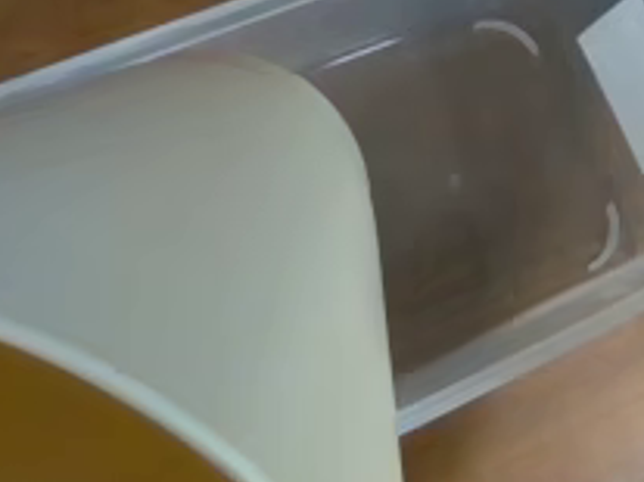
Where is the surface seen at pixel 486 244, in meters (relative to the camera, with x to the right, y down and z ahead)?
(0.086, 0.002, 0.515)

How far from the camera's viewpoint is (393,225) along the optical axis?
0.51m

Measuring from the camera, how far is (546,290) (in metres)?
0.52

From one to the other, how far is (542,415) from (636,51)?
7.36 inches

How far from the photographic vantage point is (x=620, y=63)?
0.49 m

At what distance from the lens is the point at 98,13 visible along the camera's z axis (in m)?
0.51

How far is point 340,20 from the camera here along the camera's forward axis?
0.47 m

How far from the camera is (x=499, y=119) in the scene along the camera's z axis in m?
0.53

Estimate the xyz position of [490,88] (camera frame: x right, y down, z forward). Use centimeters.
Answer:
(9.0, -8.1, 53.1)

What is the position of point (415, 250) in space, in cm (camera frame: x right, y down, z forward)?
(4.8, 0.5, 50.9)

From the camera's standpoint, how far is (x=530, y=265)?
0.52 metres

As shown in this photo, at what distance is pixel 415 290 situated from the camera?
0.51 meters

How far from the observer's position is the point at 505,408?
50.2 cm
